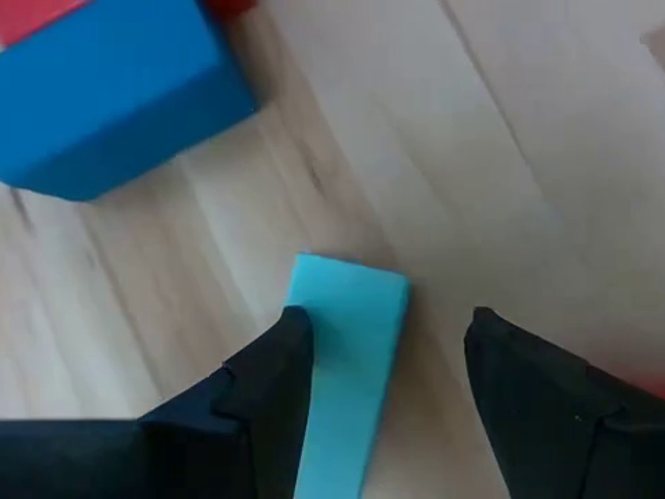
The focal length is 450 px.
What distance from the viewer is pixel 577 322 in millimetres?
115

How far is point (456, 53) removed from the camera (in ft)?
0.403

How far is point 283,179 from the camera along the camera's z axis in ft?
0.413

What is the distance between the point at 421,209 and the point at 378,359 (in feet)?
0.138

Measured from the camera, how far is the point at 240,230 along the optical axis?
4.97 inches

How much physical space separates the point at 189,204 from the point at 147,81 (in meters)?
0.037

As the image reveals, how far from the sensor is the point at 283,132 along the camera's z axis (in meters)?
0.127

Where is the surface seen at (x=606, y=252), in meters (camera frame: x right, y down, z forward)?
(0.072, 0.001, 0.115)

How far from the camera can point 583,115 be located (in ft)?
0.388

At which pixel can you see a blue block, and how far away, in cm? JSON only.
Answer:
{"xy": [107, 90], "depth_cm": 10.2}

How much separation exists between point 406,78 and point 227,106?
0.049 m

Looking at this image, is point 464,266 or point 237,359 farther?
point 464,266

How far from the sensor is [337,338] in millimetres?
107

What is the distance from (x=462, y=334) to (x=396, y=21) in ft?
0.290

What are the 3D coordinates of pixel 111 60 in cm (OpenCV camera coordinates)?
(-5.0, -4.3, 10.2)

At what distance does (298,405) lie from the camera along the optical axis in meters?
0.086

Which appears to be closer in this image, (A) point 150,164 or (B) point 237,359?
(B) point 237,359

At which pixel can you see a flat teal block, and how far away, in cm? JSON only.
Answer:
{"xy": [345, 345], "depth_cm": 10.6}
